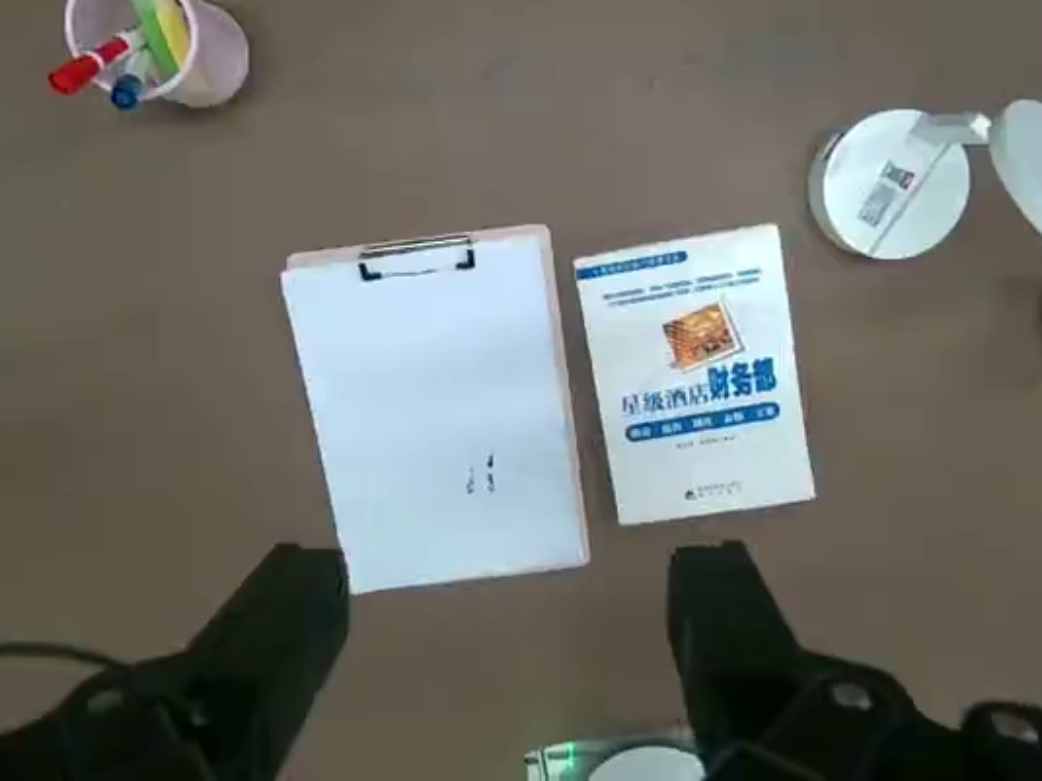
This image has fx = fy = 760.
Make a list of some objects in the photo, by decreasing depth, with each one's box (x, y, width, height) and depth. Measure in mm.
white clipboard: [282, 226, 308, 368]; 643 mm
white book: [575, 226, 239, 298]; 634 mm
red marker: [49, 29, 95, 66]; 486 mm
blue marker: [109, 49, 43, 62]; 483 mm

